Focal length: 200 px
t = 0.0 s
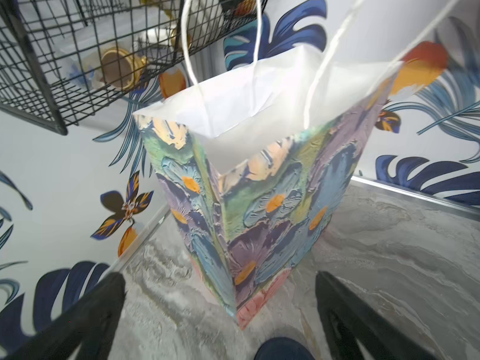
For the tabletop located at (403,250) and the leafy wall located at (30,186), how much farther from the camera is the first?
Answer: Approx. 138 mm
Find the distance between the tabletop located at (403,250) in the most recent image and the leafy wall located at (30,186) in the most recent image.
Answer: Approx. 529 mm
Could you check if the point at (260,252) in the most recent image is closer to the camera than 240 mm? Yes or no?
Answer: Yes
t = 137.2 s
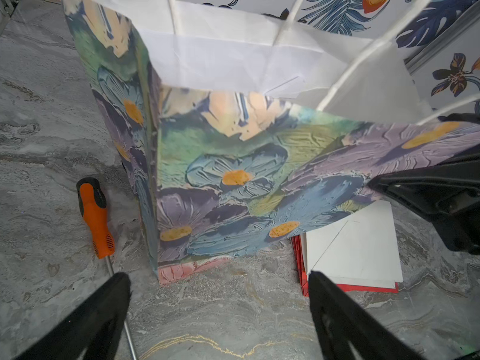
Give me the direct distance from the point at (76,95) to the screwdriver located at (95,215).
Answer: Approx. 229 mm
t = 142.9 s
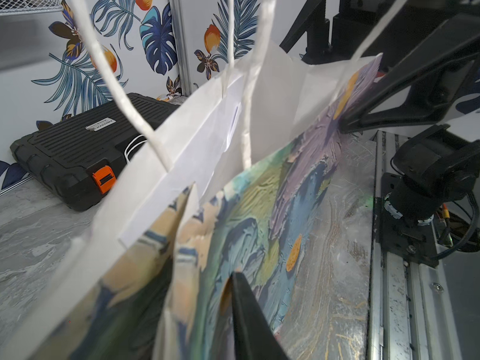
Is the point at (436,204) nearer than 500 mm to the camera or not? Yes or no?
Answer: Yes
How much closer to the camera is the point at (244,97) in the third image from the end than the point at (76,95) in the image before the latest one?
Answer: 112 mm
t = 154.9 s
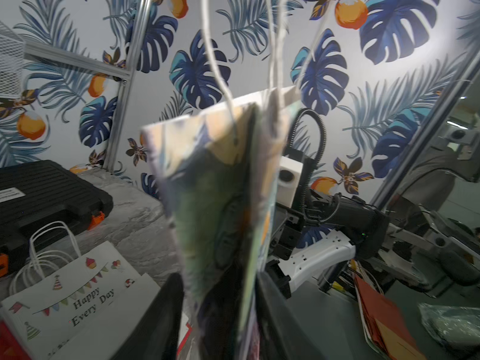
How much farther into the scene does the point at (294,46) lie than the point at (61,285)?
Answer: Approx. 284 mm
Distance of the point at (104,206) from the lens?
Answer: Approx. 566 mm
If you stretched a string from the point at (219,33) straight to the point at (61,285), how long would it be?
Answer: Approx. 807 mm
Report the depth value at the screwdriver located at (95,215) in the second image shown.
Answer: Approx. 257 mm
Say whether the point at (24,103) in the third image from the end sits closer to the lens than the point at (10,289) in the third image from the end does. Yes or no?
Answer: No
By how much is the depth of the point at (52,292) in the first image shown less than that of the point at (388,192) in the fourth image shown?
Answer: 441 mm
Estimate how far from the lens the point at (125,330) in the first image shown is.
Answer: Approx. 279 mm
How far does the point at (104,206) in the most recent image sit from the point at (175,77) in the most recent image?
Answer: Approx. 515 mm
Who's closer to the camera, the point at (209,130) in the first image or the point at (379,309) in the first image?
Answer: The point at (209,130) in the first image
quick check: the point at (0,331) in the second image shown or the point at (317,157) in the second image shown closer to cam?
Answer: The point at (317,157) in the second image shown
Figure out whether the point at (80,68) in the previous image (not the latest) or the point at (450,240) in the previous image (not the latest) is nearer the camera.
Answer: The point at (450,240) in the previous image (not the latest)
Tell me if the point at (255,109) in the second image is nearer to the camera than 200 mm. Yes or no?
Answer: Yes
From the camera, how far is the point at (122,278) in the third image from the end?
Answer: Approx. 87 mm
